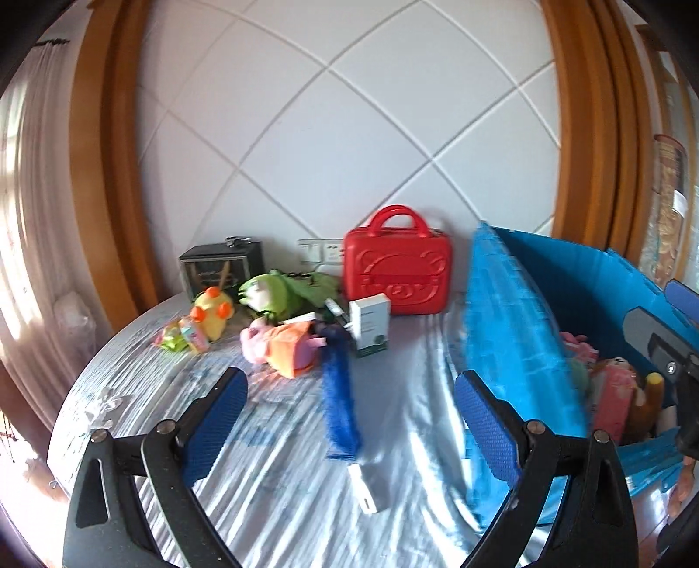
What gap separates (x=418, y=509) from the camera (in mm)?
292

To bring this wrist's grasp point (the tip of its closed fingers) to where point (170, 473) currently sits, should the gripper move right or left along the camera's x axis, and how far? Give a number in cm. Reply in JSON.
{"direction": "left", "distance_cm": 4.8}

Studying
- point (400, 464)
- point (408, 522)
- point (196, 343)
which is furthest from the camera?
point (196, 343)

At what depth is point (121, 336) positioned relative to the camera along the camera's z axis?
65.8 centimetres

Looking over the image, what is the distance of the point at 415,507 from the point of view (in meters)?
0.295

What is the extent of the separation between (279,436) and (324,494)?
13.8cm

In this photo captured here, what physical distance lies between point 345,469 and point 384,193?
0.697m

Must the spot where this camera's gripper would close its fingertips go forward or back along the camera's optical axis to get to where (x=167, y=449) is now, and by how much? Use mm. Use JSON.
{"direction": "back", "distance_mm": 74}

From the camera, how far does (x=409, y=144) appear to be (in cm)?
66.4

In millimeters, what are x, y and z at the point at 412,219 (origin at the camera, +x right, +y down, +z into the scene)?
(180, -214, 722)

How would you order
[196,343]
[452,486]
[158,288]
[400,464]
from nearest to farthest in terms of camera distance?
[452,486], [400,464], [196,343], [158,288]

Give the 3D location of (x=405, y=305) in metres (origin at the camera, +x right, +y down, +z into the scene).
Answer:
(0.154, 0.025, 0.714)

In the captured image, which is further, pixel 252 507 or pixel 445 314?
pixel 445 314

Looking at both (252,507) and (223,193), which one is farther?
(223,193)

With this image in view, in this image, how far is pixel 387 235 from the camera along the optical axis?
0.660 meters

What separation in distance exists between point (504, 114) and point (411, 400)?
2.729 feet

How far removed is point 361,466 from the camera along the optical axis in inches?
14.52

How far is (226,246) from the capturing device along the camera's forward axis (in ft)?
2.665

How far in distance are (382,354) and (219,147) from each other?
0.786m

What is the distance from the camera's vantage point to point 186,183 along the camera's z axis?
2.466ft

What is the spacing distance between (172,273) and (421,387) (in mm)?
1002

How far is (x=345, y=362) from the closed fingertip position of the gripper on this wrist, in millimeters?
434

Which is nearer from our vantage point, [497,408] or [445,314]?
[497,408]

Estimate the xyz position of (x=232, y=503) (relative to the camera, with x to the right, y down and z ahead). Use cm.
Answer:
(-17.9, 32.2, 29.4)

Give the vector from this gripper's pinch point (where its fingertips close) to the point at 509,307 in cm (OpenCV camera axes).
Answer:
(17.9, -2.2, 13.1)

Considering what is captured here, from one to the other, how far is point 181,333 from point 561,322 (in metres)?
1.018

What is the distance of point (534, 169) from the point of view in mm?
635
